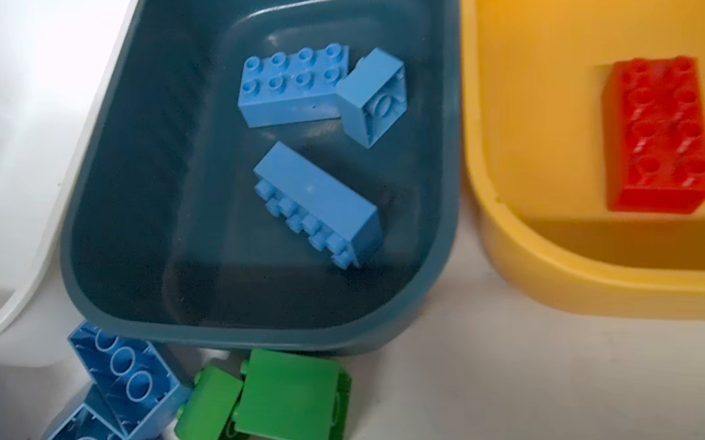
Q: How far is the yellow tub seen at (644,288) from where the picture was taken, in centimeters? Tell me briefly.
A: Looks like 13.5 cm.
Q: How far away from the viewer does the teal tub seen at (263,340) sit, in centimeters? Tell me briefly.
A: 14.4 cm.
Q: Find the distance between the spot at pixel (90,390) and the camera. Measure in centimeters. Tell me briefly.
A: Somewhere near 18.7 cm.
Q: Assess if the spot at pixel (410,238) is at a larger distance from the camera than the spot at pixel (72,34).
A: no
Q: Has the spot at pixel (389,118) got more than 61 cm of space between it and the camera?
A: no
